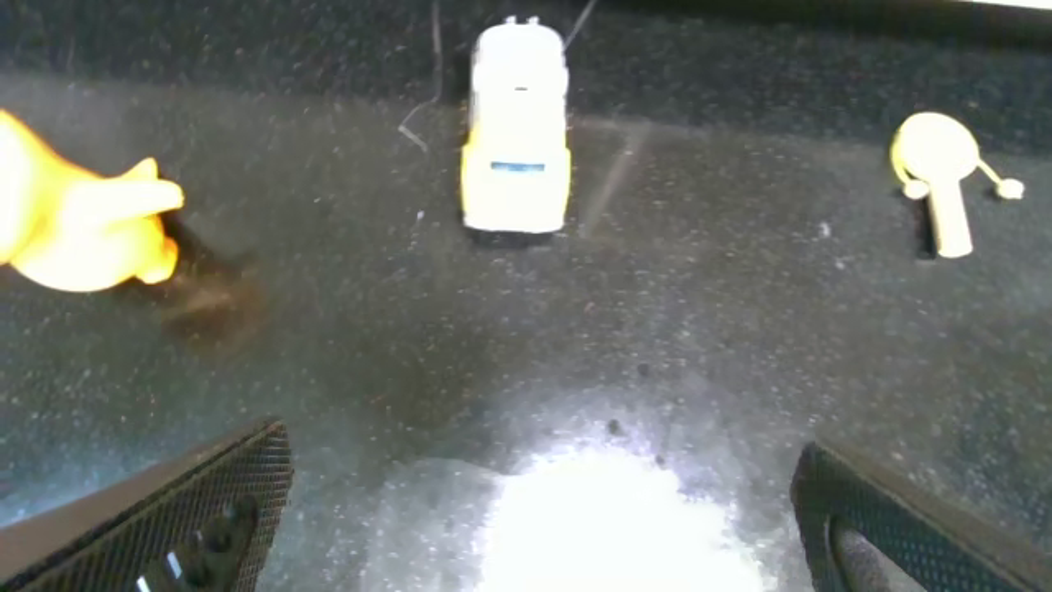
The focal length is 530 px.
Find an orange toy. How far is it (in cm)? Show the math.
Pixel: (86, 240)
Opposite edges: (55, 289), (92, 173)
Apparent span = sqrt((92 - 55)**2 + (289 - 173)**2) = 122 px
Physical span ~ 5.4 cm
Distance = focal length * physical span / apparent span = 530 * 5.4 / 122 = 23.5 cm
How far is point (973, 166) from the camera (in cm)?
36.5
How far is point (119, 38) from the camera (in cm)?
33.3
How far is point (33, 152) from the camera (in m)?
0.207
